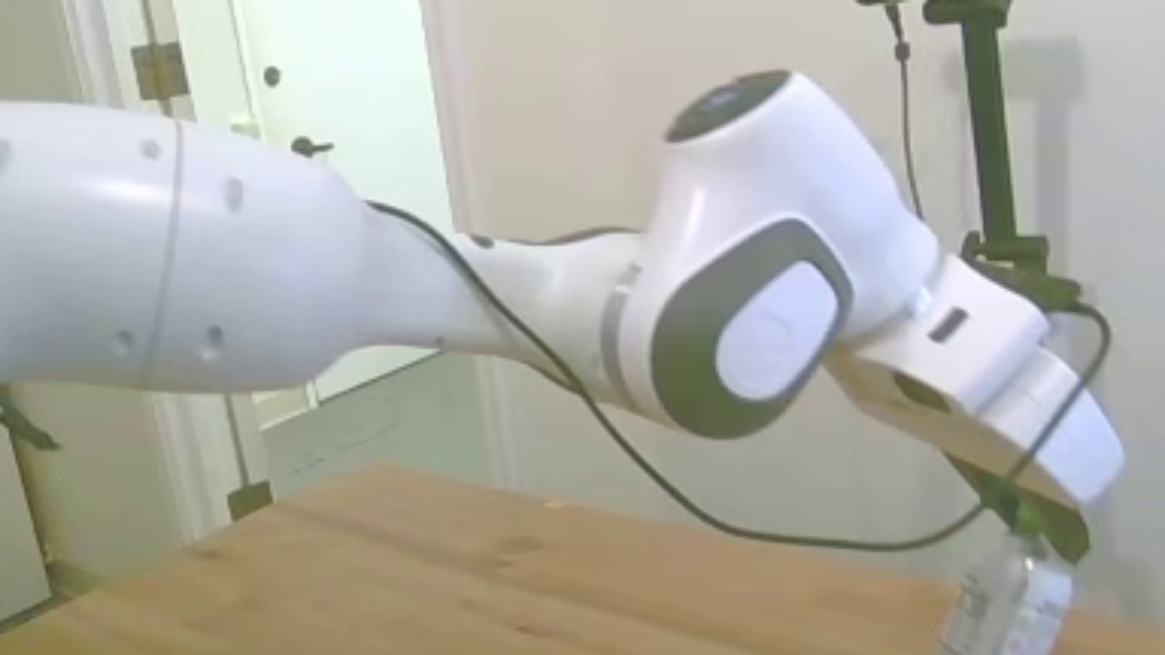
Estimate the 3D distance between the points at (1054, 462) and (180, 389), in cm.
39.7
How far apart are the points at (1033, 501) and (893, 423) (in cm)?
9.5
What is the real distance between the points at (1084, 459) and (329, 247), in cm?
36.8
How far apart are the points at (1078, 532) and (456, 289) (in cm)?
37.8
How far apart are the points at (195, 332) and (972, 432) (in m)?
0.397
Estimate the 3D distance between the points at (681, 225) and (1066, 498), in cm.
22.8
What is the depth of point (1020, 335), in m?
0.562
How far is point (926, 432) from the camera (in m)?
0.677
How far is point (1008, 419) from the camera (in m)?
0.564
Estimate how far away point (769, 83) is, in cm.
57.0
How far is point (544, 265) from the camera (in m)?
0.638
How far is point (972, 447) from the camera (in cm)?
63.4
